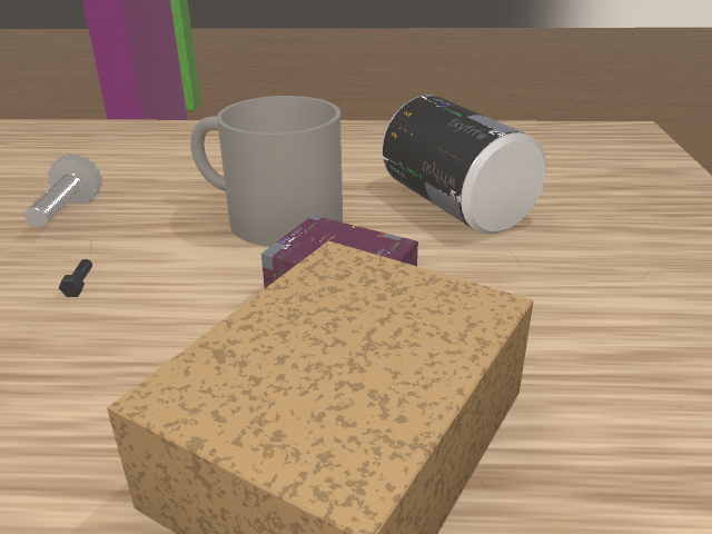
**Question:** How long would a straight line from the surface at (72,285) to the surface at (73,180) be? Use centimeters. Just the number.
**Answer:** 13.4

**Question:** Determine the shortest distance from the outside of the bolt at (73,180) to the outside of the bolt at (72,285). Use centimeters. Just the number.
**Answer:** 5.6

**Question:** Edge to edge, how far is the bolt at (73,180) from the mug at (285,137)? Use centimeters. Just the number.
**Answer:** 7.9

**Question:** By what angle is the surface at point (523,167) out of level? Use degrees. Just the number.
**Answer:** 90

